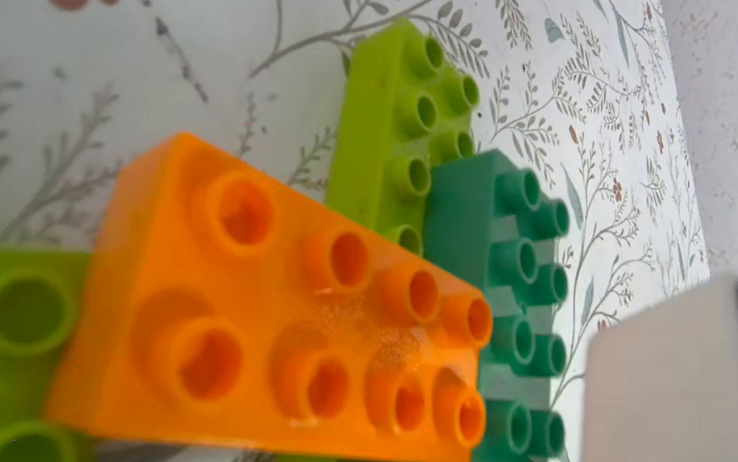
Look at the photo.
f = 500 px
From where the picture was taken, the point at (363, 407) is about 3.0 inches away.
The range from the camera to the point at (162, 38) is 3.7 inches.
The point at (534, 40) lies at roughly 8.2 inches from the camera.
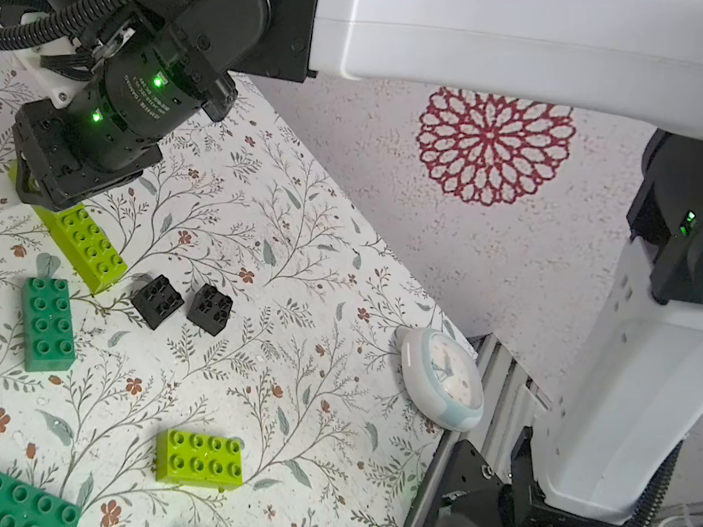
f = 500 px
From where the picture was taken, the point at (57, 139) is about 11.2 inches away.
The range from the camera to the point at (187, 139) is 21.9 inches.
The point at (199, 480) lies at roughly 13.8 inches from the camera.
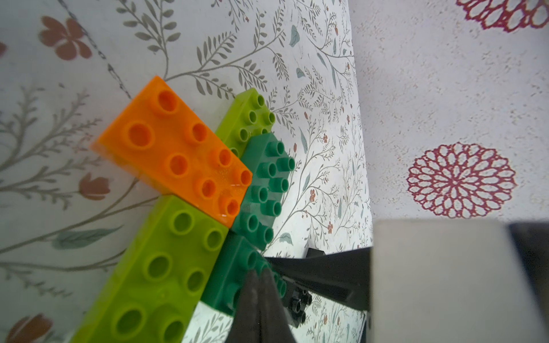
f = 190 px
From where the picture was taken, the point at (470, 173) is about 16.5 inches away.
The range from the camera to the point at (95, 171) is 3.3 inches.
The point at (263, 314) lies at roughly 2.6 inches from the camera.
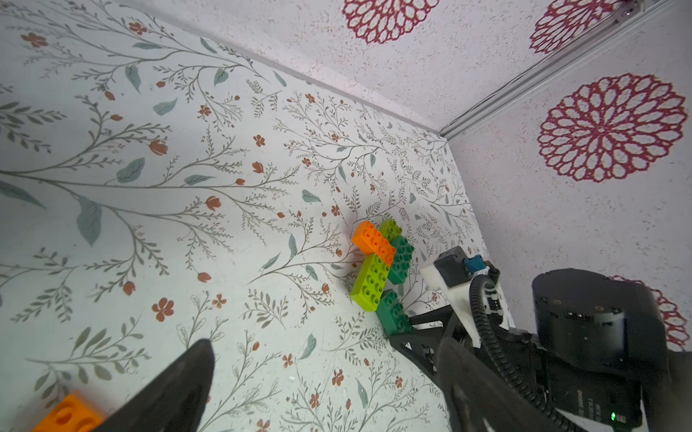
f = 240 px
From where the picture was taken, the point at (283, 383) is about 9.7 inches away.
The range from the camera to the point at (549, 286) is 8.1 inches.
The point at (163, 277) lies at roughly 8.6 inches from the camera.
